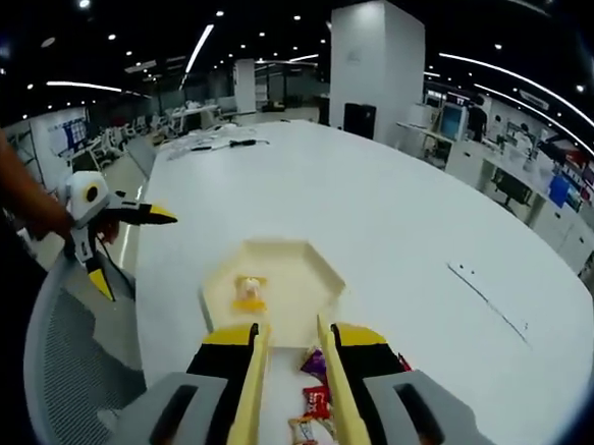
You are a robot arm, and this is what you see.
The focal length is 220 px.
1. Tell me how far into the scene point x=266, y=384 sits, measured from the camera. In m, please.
0.21 meters
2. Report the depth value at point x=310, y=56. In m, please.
4.67 meters
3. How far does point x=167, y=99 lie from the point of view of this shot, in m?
4.61 meters
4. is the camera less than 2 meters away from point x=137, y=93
no
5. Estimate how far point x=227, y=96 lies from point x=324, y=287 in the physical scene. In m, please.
6.47 meters
